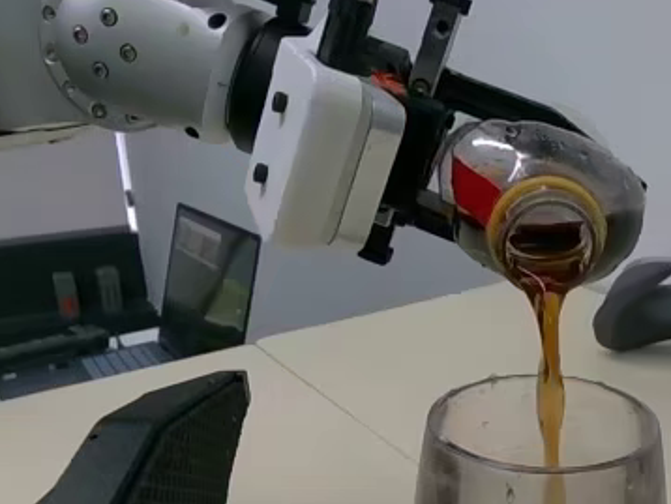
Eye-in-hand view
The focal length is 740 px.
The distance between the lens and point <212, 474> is 8.7 centimeters.
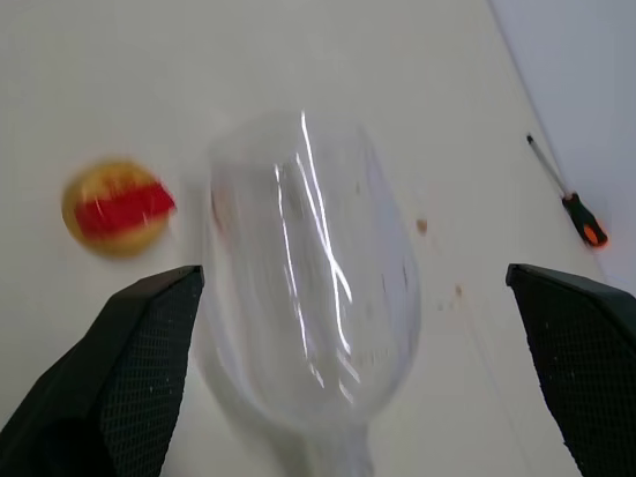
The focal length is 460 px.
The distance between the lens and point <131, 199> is 16.0 centimeters.
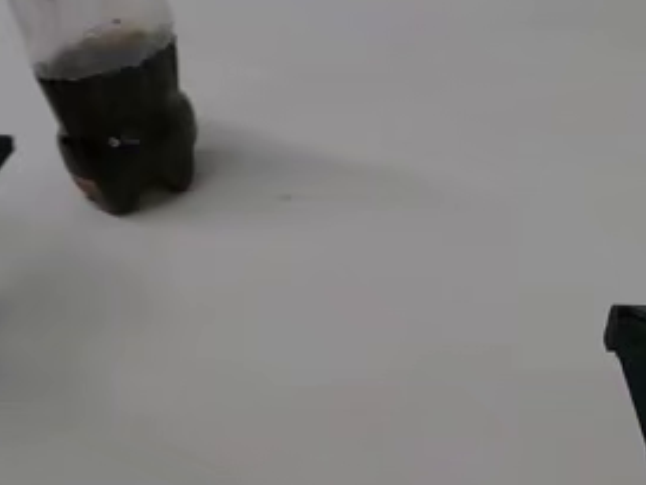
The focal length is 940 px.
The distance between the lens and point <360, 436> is 27.3 centimeters.
